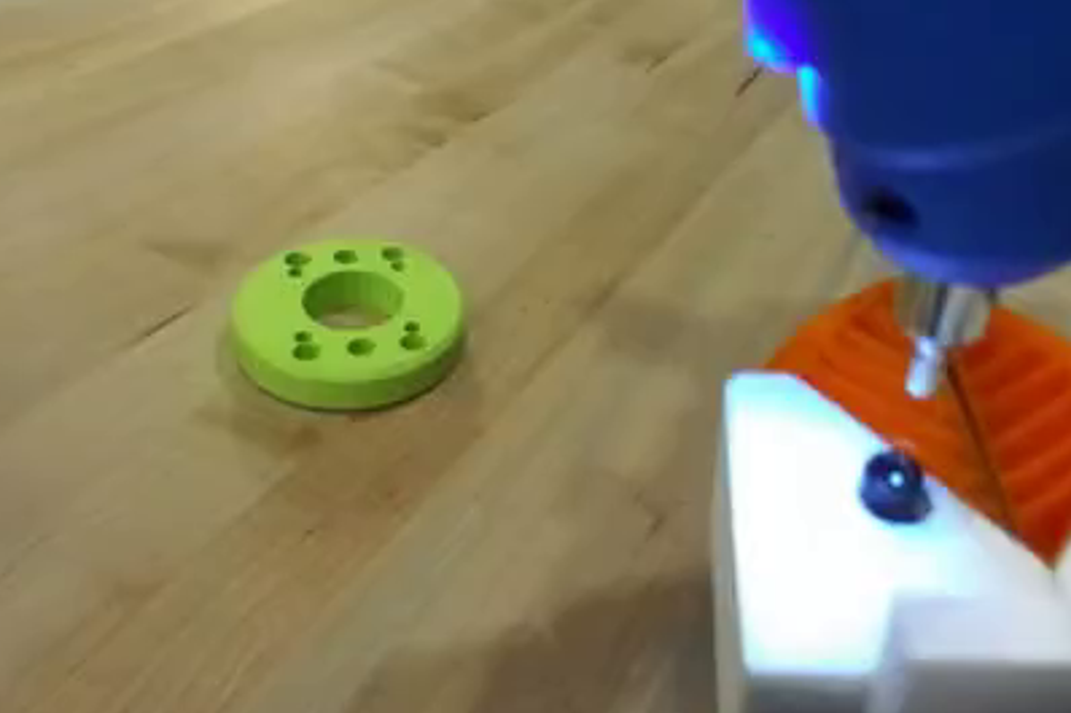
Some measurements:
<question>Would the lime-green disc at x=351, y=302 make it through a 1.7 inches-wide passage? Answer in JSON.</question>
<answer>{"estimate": false}</answer>
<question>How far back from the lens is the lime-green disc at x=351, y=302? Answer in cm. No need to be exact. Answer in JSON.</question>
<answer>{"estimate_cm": 42}</answer>
